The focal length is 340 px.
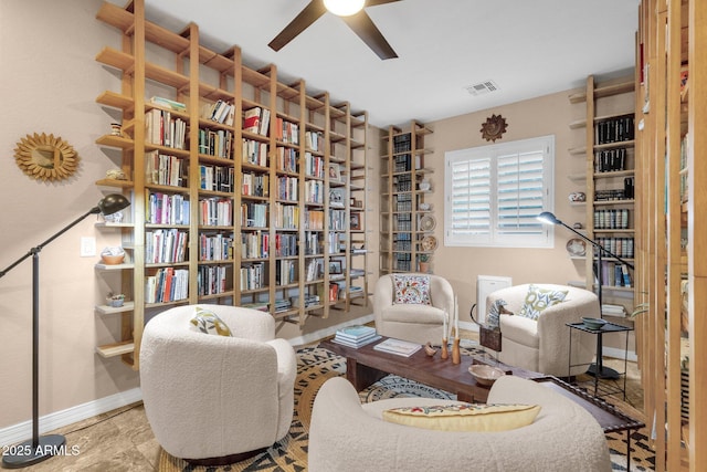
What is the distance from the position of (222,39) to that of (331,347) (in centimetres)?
273

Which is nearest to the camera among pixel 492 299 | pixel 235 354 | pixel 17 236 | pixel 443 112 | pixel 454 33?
pixel 235 354

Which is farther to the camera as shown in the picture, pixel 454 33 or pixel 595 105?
pixel 595 105

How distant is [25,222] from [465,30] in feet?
11.2

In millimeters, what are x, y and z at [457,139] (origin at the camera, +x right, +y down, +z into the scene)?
(1427, -1314, 4680)

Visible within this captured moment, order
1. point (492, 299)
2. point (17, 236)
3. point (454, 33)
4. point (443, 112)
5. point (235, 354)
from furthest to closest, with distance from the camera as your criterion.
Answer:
point (443, 112)
point (492, 299)
point (454, 33)
point (17, 236)
point (235, 354)

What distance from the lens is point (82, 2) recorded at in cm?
237

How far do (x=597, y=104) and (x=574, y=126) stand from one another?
285mm

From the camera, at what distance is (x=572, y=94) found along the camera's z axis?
3.80 meters

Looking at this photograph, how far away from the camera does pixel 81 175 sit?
238 cm

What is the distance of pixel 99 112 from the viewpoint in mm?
2471

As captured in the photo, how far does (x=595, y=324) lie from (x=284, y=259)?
8.95ft

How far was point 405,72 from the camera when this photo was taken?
348cm

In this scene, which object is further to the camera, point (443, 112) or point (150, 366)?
point (443, 112)

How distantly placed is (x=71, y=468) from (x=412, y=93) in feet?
13.9

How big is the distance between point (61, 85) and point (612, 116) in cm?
471

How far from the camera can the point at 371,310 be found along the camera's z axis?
16.5ft

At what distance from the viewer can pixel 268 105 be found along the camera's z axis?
365cm

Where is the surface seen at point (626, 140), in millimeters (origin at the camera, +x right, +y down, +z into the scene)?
(2674, -929, 3348)

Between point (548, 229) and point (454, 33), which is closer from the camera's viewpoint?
point (454, 33)

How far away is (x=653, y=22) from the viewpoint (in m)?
1.91

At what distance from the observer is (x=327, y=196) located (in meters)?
4.00

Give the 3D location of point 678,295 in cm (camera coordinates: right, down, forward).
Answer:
(126, 23, 132)
